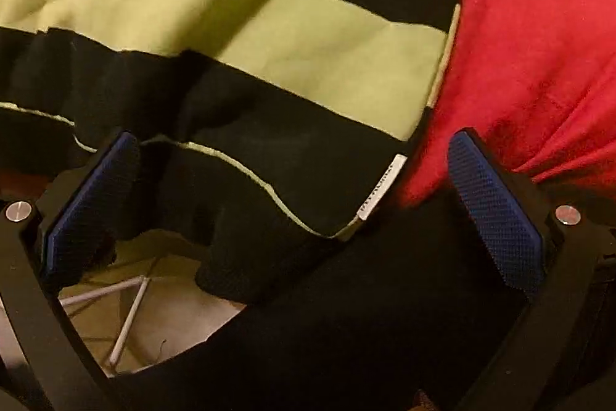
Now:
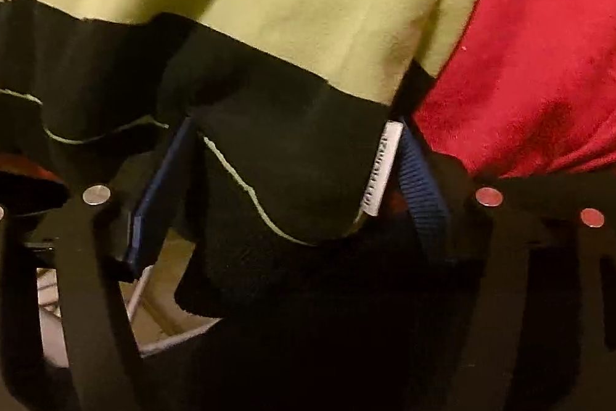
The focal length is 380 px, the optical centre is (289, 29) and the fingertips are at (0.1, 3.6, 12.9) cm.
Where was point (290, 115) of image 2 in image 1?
[295, 138]
